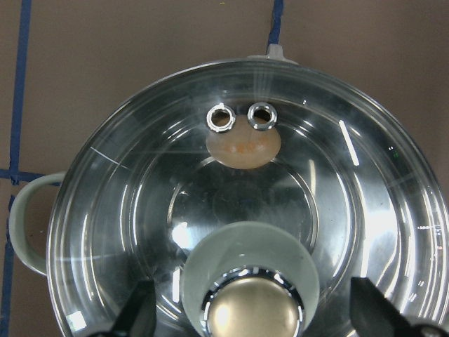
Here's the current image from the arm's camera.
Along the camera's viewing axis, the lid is 258 mm out.
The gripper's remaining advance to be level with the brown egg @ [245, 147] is 97 mm.
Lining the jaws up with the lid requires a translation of 82 mm right and 39 mm up.
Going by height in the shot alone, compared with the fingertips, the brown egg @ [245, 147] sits higher.
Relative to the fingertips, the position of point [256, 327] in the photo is lower.
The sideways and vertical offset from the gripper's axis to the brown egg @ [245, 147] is 3 mm right and 66 mm up.
